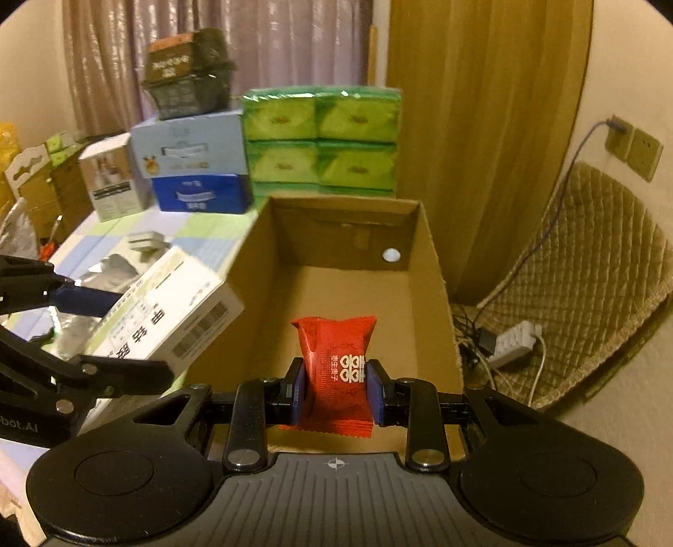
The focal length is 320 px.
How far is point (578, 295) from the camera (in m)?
0.498
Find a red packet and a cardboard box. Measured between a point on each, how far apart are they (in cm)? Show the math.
Red packet: at (332, 346), depth: about 13.5 cm
Cardboard box: at (202, 145), depth: about 50.6 cm
Difference across the image: about 38.5 cm
Depth difference = 50.6 - 13.5 = 37.1 cm
Total distance = sqrt(difference across the image^2 + depth difference^2) = sqrt(38.5^2 + 37.1^2) = 53.5 cm
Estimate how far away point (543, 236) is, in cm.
63.4
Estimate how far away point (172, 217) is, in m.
0.606
